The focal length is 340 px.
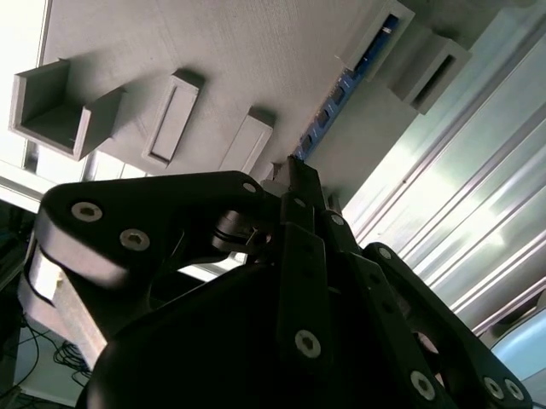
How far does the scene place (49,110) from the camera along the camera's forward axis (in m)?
0.195

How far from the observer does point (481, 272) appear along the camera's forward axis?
0.887 ft

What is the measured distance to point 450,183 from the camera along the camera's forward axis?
23.0 centimetres

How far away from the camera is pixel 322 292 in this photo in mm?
80

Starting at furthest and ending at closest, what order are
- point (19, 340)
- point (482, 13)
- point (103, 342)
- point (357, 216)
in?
1. point (19, 340)
2. point (357, 216)
3. point (482, 13)
4. point (103, 342)

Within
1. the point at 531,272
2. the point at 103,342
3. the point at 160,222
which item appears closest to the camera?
the point at 103,342

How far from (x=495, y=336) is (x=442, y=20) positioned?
0.801ft

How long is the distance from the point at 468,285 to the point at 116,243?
29.2cm

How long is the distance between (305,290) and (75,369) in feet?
6.597

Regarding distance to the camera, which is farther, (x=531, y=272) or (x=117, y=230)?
(x=531, y=272)

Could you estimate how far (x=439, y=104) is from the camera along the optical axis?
202mm

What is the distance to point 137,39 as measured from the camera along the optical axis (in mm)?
184

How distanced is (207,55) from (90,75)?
7.1 centimetres

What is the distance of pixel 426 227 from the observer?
0.250 m

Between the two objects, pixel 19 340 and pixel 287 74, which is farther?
pixel 19 340

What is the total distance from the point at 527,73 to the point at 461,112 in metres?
0.039

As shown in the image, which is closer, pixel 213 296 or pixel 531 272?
pixel 213 296

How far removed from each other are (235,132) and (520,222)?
21.5cm

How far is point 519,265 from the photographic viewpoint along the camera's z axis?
264 mm

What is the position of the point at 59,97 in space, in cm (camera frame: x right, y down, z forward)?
(-12.6, -6.2, 19.8)

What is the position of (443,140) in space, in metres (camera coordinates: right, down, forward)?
(0.109, -0.040, 0.214)

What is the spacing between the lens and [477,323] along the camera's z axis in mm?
301

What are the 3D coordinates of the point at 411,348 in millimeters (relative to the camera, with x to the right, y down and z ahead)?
(31, 32, 74)
